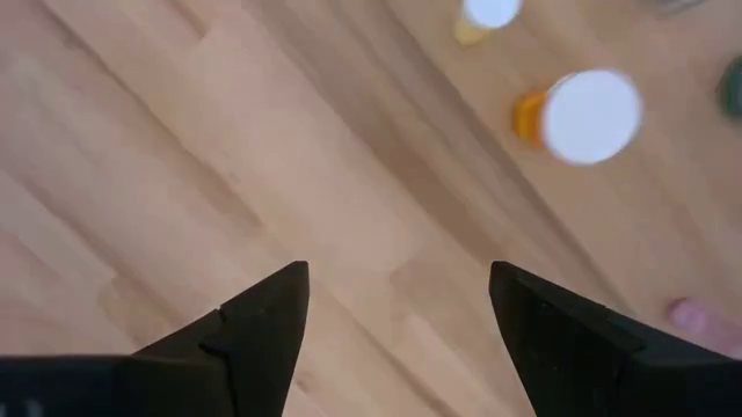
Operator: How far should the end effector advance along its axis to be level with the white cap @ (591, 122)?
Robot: 0.091 m
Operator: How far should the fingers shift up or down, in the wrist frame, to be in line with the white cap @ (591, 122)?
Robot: 0.033 m up
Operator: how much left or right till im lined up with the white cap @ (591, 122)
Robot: 0.100 m right
